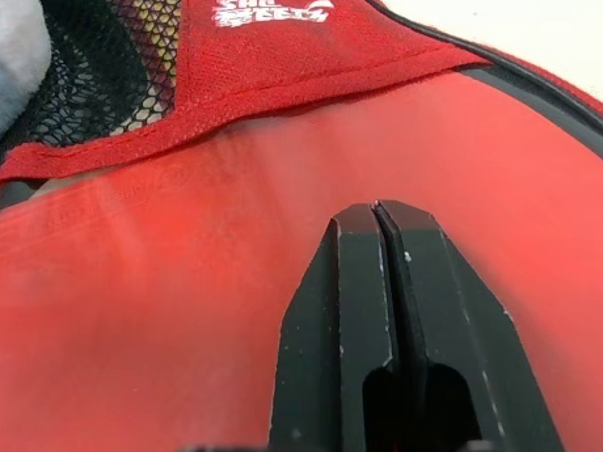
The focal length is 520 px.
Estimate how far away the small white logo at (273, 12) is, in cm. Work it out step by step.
Physical size ~ 3.0 cm
Edges: (214, 12), (327, 12)
Size in the image = 327 - 214 = 113 px
Distance from the camera = focal length * physical size / size in the image = 520 * 3.0 / 113 = 13.8 cm
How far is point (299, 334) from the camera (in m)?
0.07
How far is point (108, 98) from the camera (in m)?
0.13
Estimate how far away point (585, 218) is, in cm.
10.7
